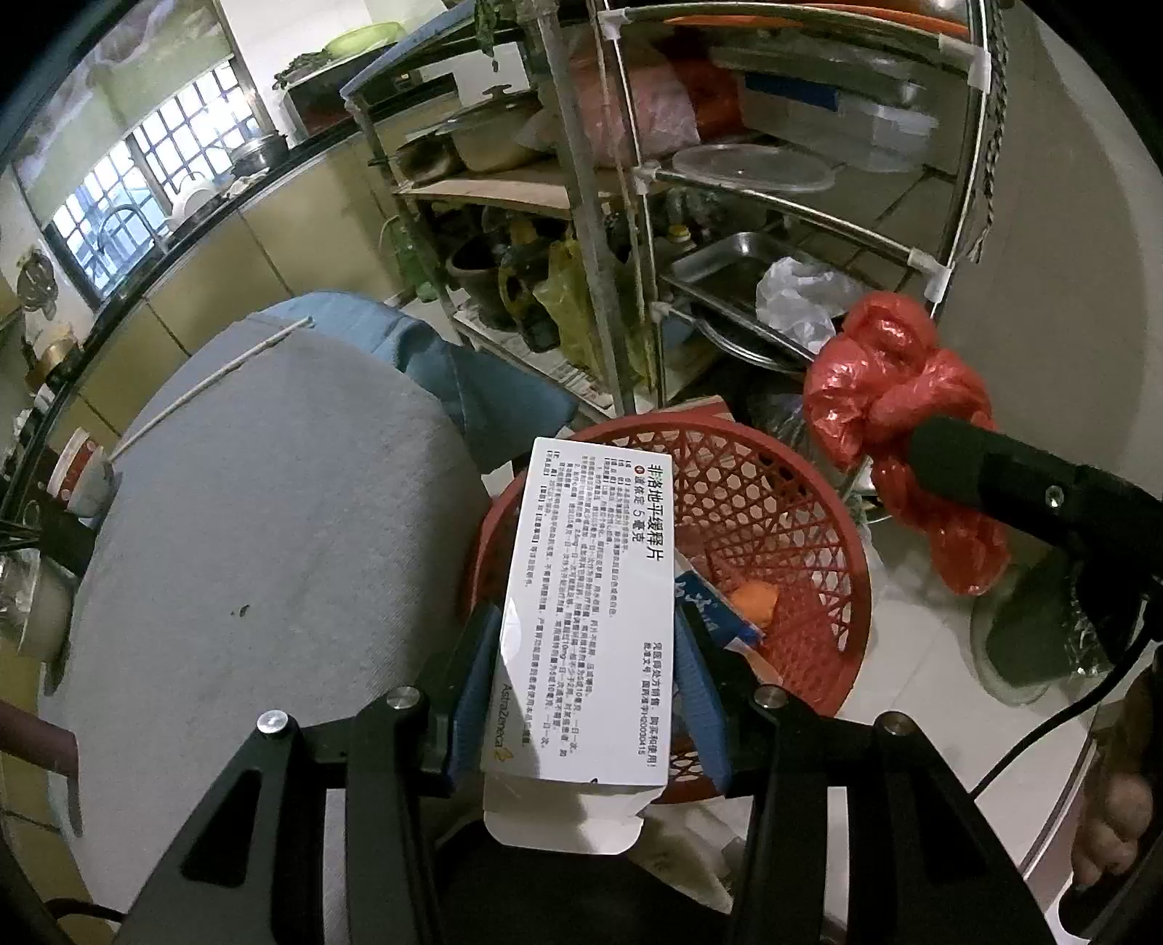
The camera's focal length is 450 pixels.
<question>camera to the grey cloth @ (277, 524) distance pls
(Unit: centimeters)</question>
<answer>25.3 centimeters</answer>
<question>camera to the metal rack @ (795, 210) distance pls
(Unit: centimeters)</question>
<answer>28.7 centimeters</answer>
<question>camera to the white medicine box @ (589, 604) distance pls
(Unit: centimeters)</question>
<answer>11.4 centimeters</answer>
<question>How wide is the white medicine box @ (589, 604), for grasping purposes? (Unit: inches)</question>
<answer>1.7 inches</answer>
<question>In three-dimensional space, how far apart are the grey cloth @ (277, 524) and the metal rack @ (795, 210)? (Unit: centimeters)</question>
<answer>46.8 centimeters</answer>
